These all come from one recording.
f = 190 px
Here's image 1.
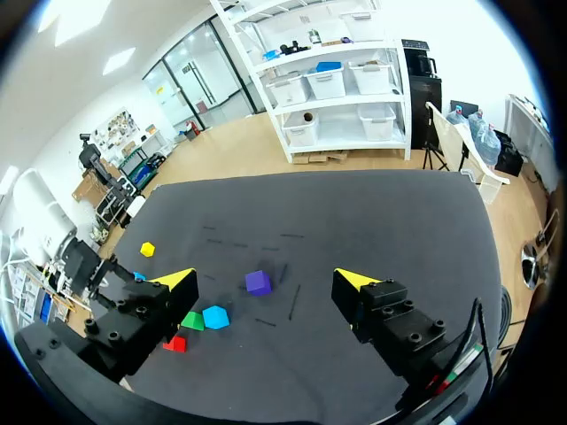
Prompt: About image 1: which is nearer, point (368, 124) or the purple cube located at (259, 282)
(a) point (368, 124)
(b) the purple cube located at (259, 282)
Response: b

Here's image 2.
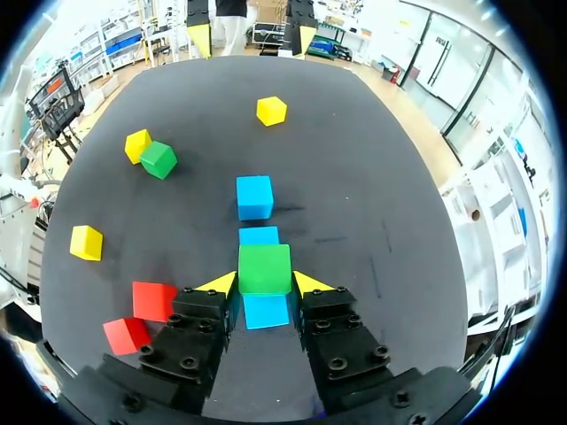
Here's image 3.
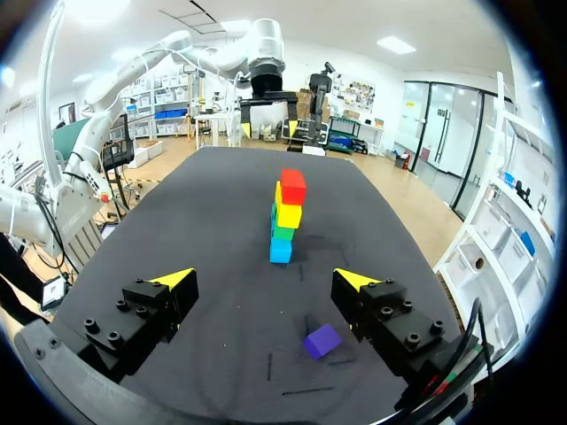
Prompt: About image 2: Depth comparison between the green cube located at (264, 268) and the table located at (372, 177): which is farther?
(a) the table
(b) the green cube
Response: a

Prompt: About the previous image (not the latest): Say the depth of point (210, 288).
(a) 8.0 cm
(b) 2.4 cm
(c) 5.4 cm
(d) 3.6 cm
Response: a

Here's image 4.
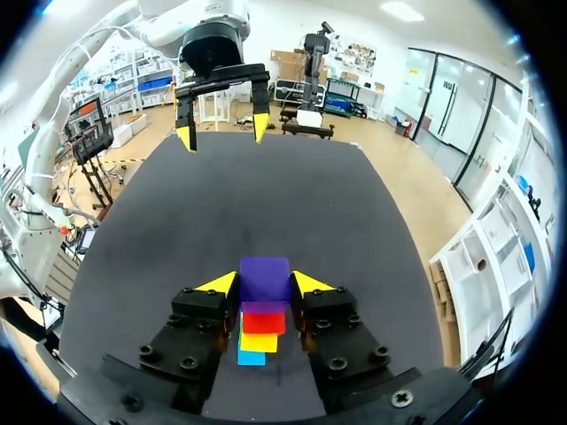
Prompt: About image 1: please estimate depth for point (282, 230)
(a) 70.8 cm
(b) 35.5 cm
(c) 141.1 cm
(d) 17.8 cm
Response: b

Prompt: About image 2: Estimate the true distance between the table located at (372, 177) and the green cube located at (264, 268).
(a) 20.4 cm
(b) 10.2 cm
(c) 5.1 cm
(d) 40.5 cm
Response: a

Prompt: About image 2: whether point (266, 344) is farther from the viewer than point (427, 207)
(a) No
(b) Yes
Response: a

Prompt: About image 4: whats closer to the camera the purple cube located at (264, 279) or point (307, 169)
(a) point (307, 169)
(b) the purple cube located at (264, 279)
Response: b

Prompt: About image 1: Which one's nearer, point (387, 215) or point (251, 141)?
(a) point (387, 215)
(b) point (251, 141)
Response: a

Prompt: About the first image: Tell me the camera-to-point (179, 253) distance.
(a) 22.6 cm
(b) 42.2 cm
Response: b

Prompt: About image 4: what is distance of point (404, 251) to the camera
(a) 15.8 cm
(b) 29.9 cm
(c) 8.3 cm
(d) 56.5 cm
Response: b

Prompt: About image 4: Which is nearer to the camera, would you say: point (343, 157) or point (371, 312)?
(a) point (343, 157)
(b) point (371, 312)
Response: b

